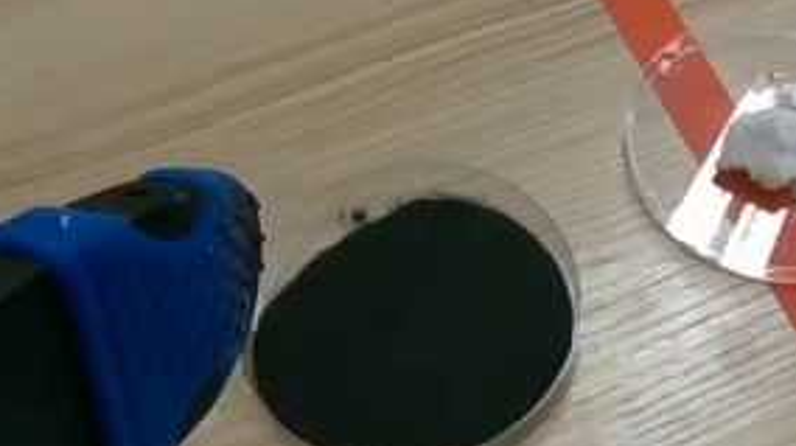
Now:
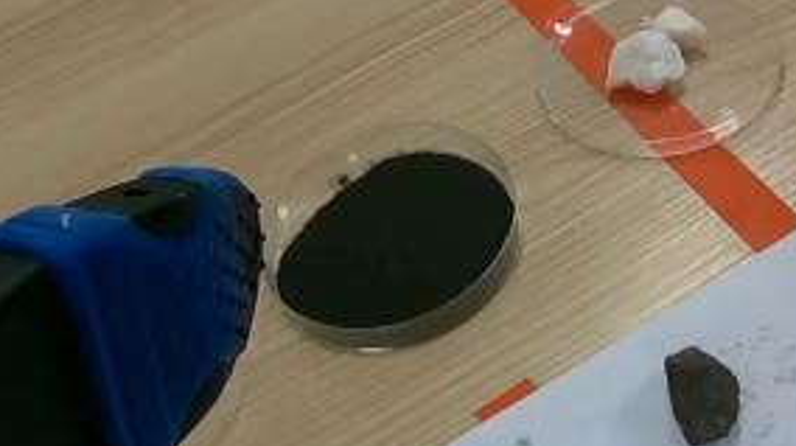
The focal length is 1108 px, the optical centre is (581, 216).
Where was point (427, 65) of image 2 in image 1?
[489, 74]
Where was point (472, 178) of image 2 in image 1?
[525, 255]
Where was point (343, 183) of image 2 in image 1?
[358, 222]
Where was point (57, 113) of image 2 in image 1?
[9, 27]
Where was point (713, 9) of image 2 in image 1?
out of view
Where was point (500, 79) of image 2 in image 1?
[579, 118]
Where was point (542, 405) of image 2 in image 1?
out of view
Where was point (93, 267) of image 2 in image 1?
on the gripper
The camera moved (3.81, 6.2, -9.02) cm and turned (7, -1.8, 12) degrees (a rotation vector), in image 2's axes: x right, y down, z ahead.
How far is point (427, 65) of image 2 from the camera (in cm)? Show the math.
In image 1: (489, 74)
Lens distortion: small
With the camera's turn undone = (489, 74) rotated by (-7, 1.8, -12) degrees = (511, 228)
Parallax in y = 228 − 65 = 163 px
Pixels from centre = 228 − 216 = 12 px
Depth = (focal length × move down − pixels from centre × move ahead) / parallax = (1108 × 6.2 − 12 × (-9.02)) / 163 = (6869.6 − (-108.24)) / 163 = 6977.84 / 163 = 42.8 cm
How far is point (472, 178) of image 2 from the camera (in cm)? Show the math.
In image 1: (525, 255)
Lens distortion: small
With the camera's turn undone = (525, 255) rotated by (-7, 1.8, -12) degrees = (583, 398)
Parallax in y = 398 − 178 = 220 px
Pixels from centre = 398 − 216 = 182 px
Depth = (focal length × move down − pixels from centre × move ahead) / parallax = (1108 × 6.2 − 182 × (-9.02)) / 220 = (6869.6 − (-1641.64)) / 220 = 8511.24 / 220 = 38.7 cm
